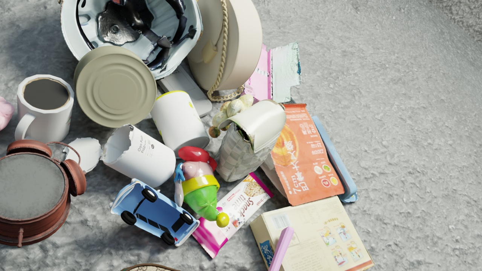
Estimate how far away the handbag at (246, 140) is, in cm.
65.0
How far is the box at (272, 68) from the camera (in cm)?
89.9
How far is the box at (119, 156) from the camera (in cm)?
57.5
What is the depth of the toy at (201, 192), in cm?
58.5
